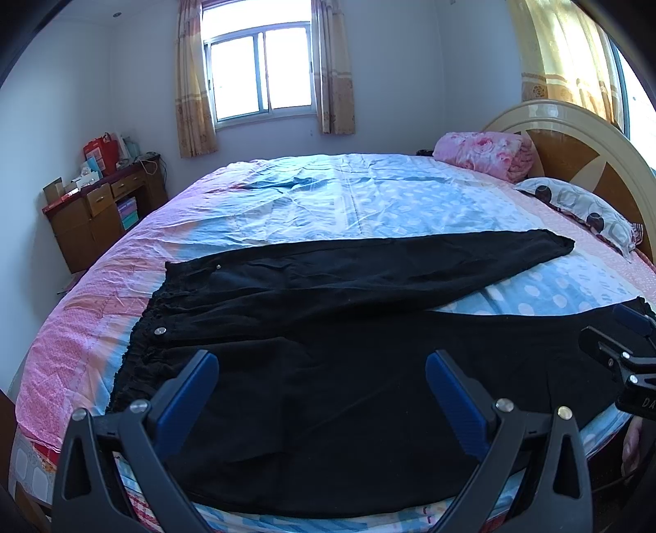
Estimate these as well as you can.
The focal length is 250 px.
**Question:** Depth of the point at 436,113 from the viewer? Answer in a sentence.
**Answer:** The camera sees the point at 436,113 at a depth of 72.4 in.

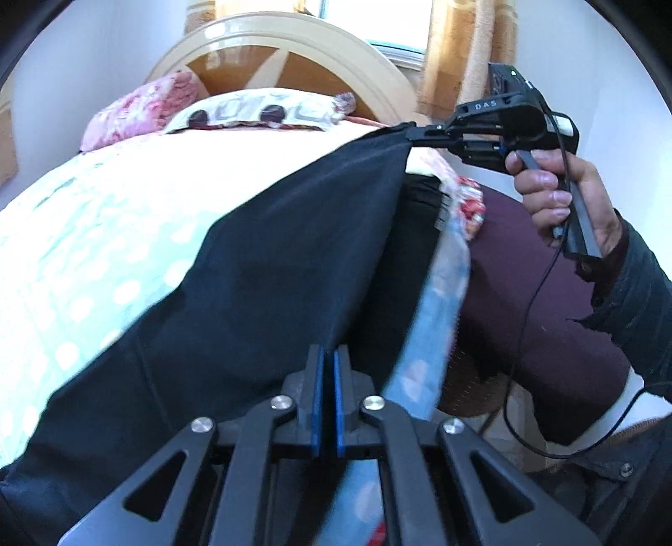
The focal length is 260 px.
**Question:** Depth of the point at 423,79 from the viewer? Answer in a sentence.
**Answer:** The camera sees the point at 423,79 at a depth of 23.0 in.

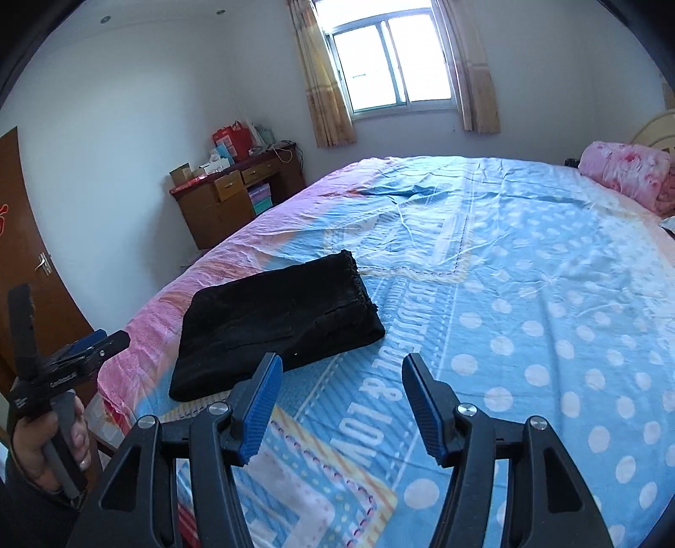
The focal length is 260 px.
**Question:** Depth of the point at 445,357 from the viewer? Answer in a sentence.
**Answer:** The camera sees the point at 445,357 at a depth of 10.6 in.

